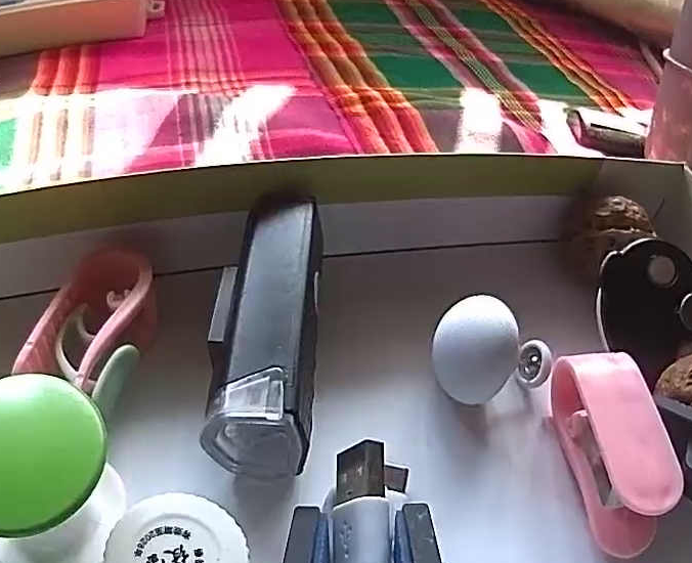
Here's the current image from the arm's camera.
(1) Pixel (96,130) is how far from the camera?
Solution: Maybe 0.224 metres.
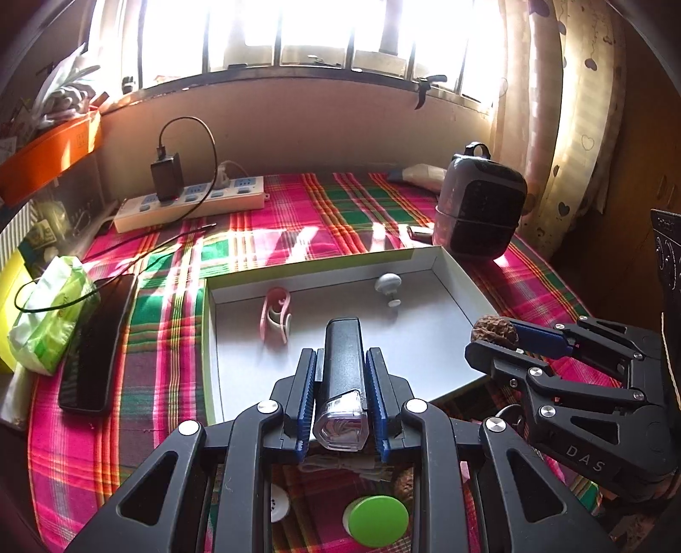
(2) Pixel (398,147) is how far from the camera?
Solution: Maybe 0.523 metres.
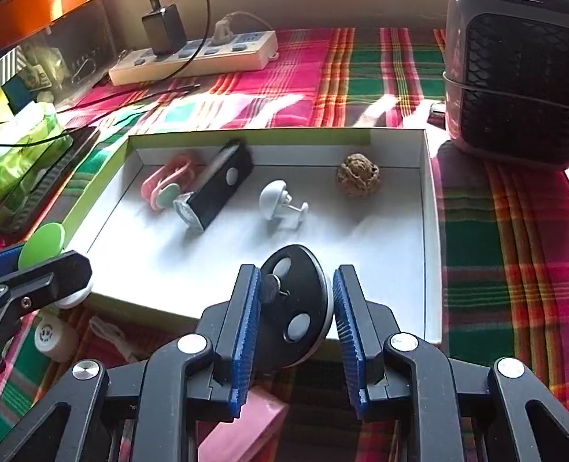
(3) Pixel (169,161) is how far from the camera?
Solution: Maybe 0.271 metres.
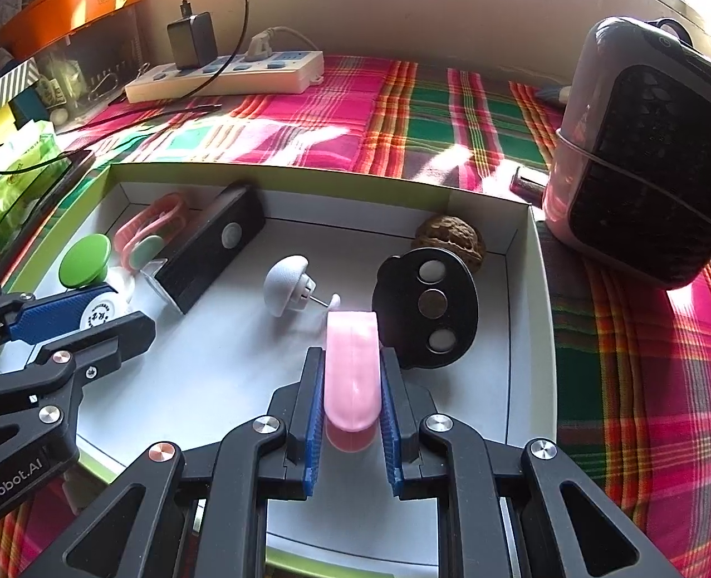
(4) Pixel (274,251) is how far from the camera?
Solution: Maybe 0.166 metres.
